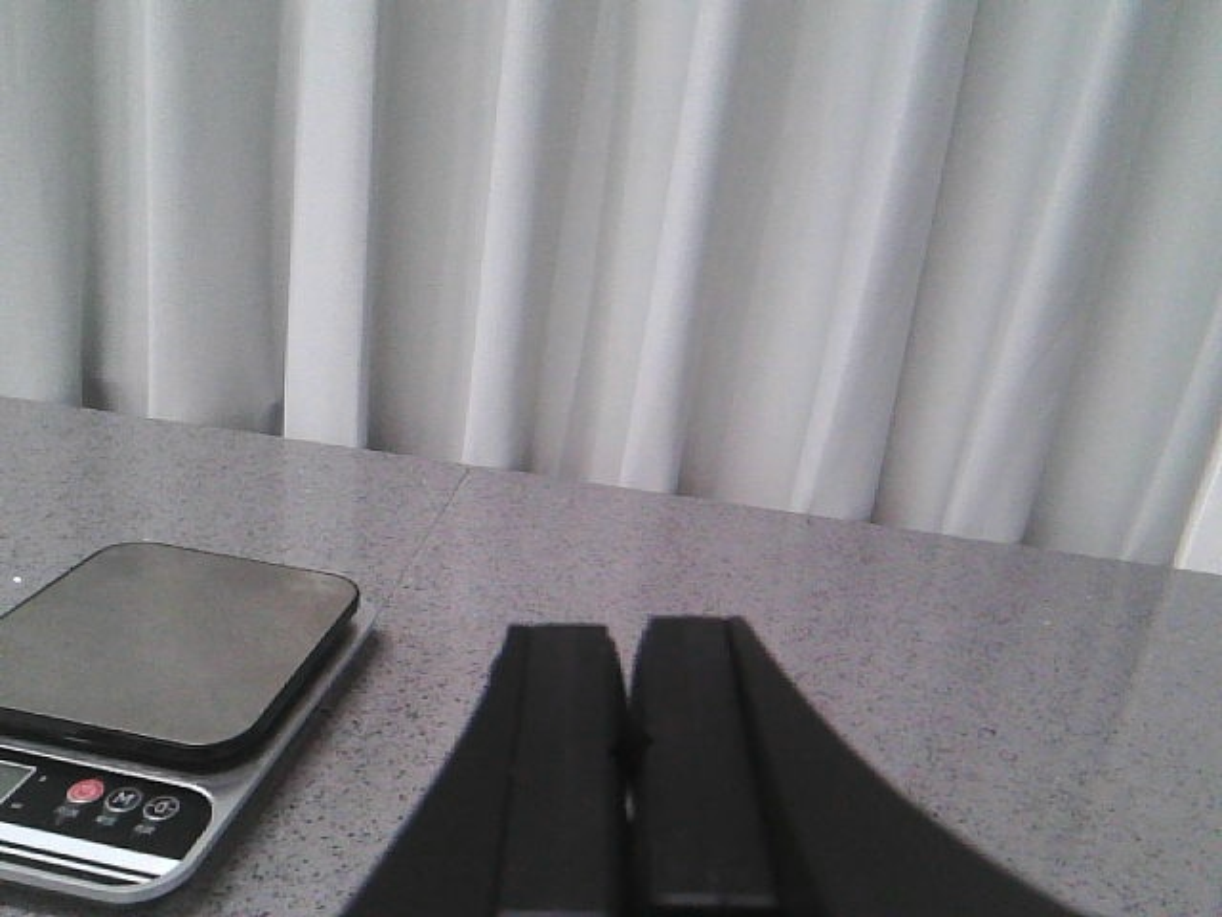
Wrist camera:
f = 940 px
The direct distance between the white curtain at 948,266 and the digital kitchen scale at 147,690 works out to 60 centimeters.
